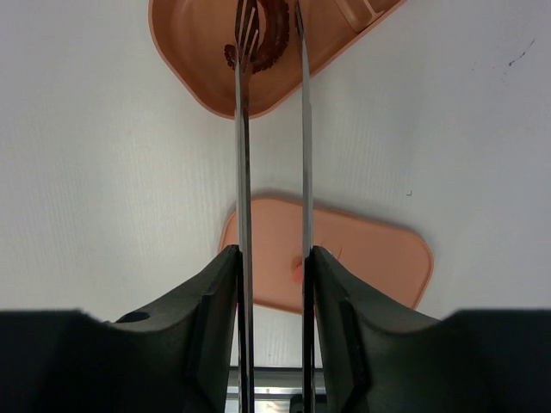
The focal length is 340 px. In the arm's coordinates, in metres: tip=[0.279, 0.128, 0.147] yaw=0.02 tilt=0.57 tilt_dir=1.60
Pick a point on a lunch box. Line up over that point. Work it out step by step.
Lunch box: pixel (189, 52)
Where the gripper would land: (278, 184)
Offset right in the image ≈ -0.062 m
Offset up in the image ≈ 0.100 m
Image right, in the arm's axes = (cos(yaw), sin(yaw)) = (cos(0.02), sin(0.02)) = (1.000, 0.020)
Image up, in the arm's axes = (-sin(yaw), cos(yaw)) = (-0.020, 1.000)
Move = offset right · image right + offset up · image up = -0.062 · (1.000, 0.020) + 0.100 · (-0.020, 1.000) = (-0.064, 0.099) m
Goal = tip + move = (0.279, 0.128) + (-0.064, 0.099) = (0.215, 0.227) m
Length of the move = √((-0.064)² + 0.099²) = 0.118 m
Already lined up (within 0.02 m)? 0.118 ≥ 0.02, so no
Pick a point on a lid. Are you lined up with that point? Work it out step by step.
Lid: pixel (371, 258)
Where the gripper would land: (278, 184)
Offset right in the image ≈ 0.083 m
Offset up in the image ≈ -0.069 m
Image right, in the arm's axes = (cos(yaw), sin(yaw)) = (cos(0.02), sin(0.02)) = (1.000, 0.020)
Image up, in the arm's axes = (-sin(yaw), cos(yaw)) = (-0.020, 1.000)
Move = offset right · image right + offset up · image up = 0.083 · (1.000, 0.020) + (-0.069) · (-0.020, 1.000) = (0.084, -0.067) m
Goal = tip + move = (0.279, 0.128) + (0.084, -0.067) = (0.363, 0.061) m
Length of the move = √(0.084² + (-0.067)²) = 0.107 m
Lined up (within 0.02 m)? 0.107 ≥ 0.02, so no
